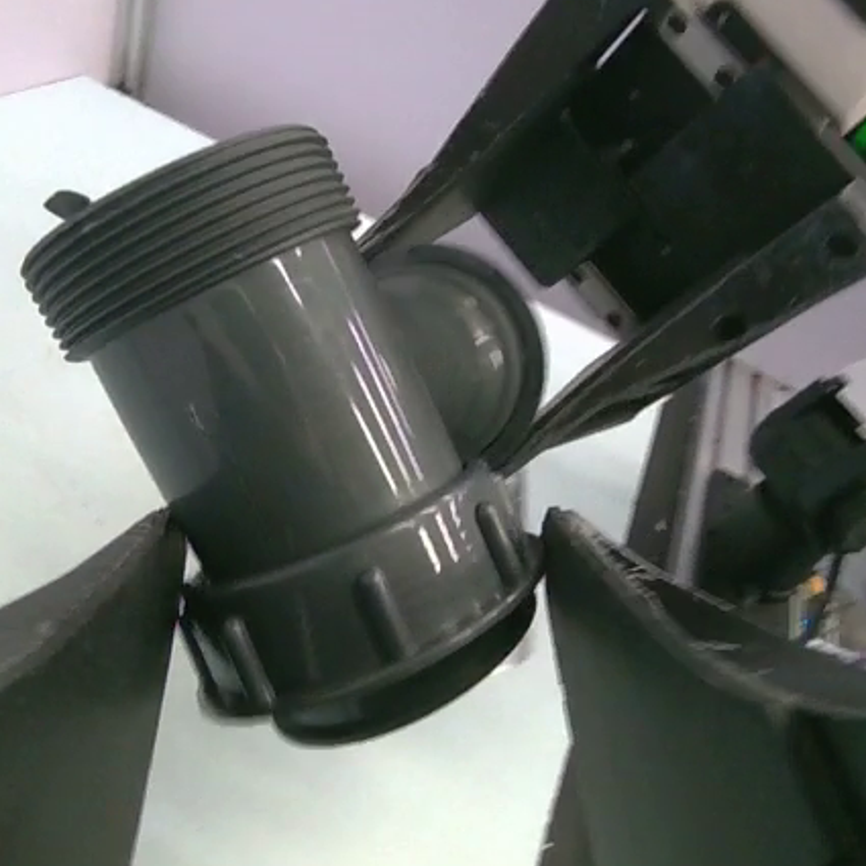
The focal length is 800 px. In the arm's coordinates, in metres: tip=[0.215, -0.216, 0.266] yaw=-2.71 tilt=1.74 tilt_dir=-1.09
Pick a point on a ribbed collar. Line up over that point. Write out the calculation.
Ribbed collar: at (367, 602)
Spot straight below the gripper: (366, 510)
Error right in the image ~ -0.002 m
Error up in the image ~ -0.028 m
Image right, in the arm's axes = (cos(yaw), sin(yaw)) = (cos(-2.71), sin(-2.71)) = (-0.908, -0.418)
Image up, in the arm's axes = (-sin(yaw), cos(yaw)) = (0.418, -0.908)
Move = error right * image right + error up * image up = -0.002 * (-0.908, -0.418) + (-0.028) * (0.418, -0.908) = (-0.010, 0.026) m
Goal = tip + move = (0.215, -0.216) + (-0.010, 0.026) = (0.205, -0.190) m
Length of the move = sqrt((-0.010)**2 + 0.026**2) = 0.028 m
Already lined up (within 0.02 m)? 0.028 >= 0.02, so no
